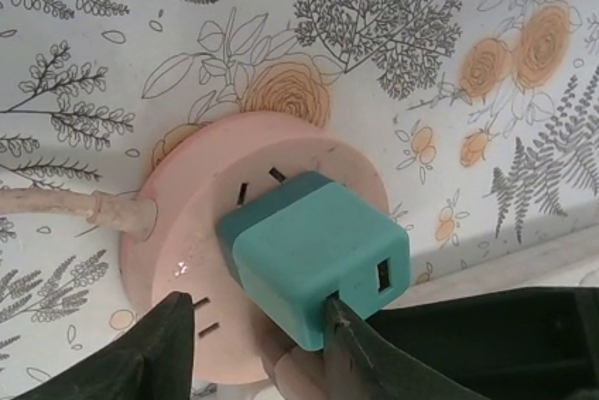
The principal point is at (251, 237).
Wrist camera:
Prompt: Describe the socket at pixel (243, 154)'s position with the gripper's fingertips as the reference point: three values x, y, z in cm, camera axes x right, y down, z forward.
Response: (-0.4, -4.4, 2.1)

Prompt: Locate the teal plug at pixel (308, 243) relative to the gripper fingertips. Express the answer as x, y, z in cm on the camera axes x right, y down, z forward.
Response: (1.5, -1.7, 0.5)

